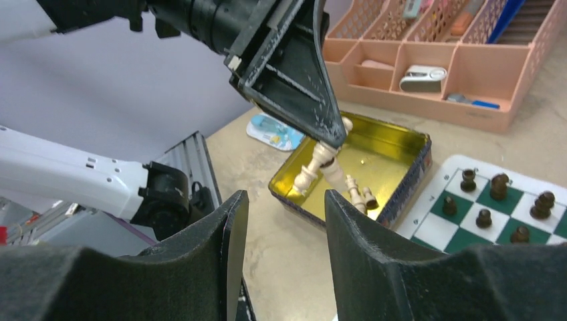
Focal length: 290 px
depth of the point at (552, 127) around 35.9 centimeters
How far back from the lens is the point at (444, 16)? around 51.6 centimeters
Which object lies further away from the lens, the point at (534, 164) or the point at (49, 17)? the point at (534, 164)
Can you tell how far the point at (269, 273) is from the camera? around 40.5 centimeters
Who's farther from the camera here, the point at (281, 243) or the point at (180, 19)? the point at (281, 243)
